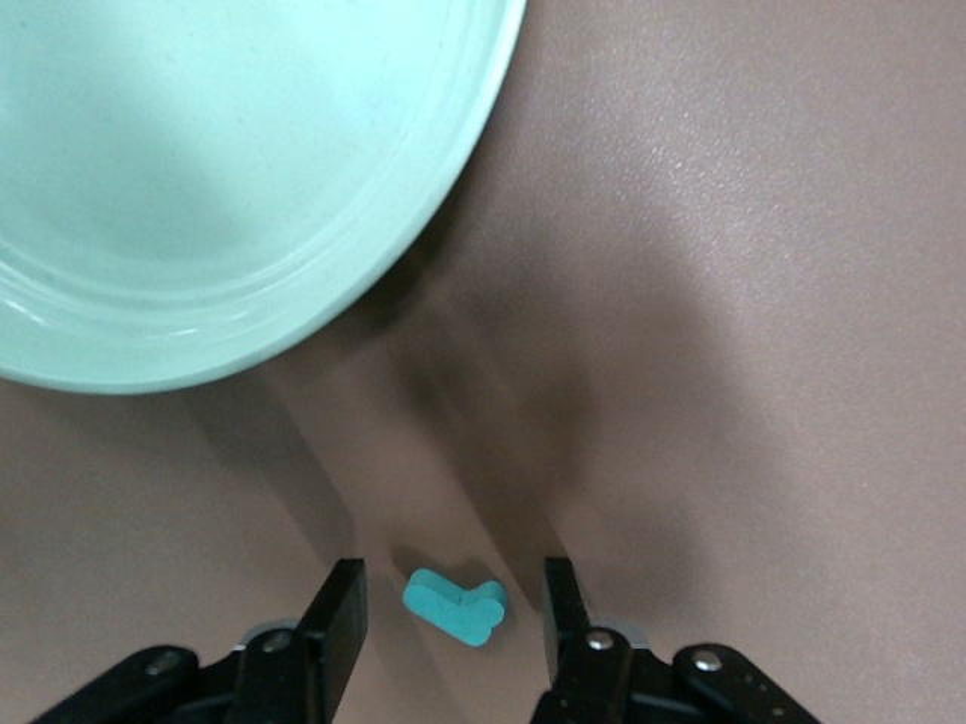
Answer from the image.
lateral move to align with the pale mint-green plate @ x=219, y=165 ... 54 mm left
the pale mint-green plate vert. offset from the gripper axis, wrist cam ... 113 mm up
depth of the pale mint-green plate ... 140 mm
